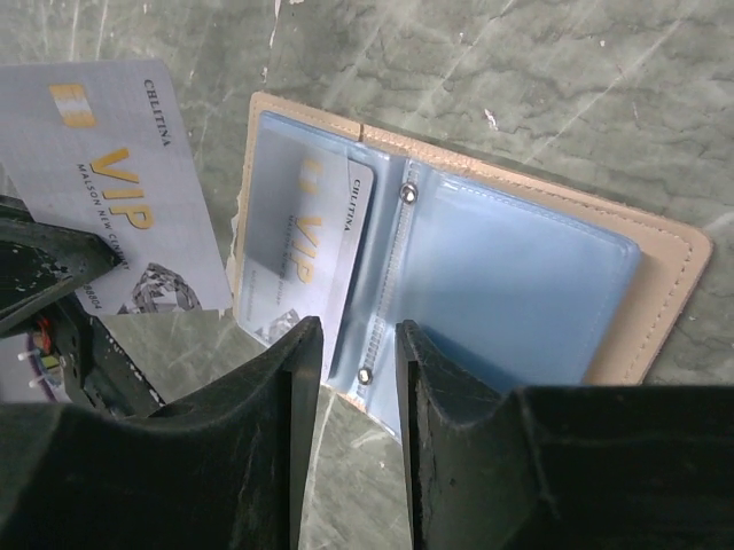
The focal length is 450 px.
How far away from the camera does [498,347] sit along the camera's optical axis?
0.125 metres

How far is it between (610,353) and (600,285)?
0.090 ft

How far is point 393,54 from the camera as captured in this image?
138 mm

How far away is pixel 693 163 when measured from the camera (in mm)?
98

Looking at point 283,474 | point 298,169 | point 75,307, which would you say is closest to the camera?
point 283,474

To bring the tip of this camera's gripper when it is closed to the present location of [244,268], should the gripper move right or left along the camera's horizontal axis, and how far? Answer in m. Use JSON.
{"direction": "left", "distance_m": 0.052}

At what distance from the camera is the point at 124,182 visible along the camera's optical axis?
0.432 feet

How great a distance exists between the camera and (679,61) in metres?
0.096

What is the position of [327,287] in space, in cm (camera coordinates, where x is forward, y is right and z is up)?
(16.4, -1.7, -0.6)

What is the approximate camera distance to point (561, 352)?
11.0cm

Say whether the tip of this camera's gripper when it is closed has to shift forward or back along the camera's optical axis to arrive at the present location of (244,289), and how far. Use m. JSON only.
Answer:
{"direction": "forward", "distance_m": 0.045}

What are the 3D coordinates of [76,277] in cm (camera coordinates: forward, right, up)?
(14.3, -9.6, -0.2)

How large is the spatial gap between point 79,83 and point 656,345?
0.161 metres

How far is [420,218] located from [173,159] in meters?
0.074

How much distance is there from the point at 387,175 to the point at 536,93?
0.159ft

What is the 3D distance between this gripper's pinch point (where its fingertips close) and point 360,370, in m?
0.029

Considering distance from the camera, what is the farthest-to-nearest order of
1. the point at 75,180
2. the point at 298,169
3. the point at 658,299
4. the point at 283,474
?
the point at 298,169, the point at 75,180, the point at 658,299, the point at 283,474

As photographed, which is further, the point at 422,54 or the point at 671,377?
the point at 422,54

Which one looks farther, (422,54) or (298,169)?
(298,169)

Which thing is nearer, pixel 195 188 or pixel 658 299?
pixel 658 299

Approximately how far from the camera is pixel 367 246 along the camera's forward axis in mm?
152

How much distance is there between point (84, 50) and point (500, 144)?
0.264 metres

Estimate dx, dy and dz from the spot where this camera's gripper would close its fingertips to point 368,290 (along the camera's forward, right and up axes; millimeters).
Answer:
(7, 1, 10)

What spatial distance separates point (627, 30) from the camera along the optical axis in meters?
0.101

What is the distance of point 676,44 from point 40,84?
0.152m

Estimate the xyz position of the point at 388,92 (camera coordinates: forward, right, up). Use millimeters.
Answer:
(142, 4, 57)

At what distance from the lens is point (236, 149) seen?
0.637ft
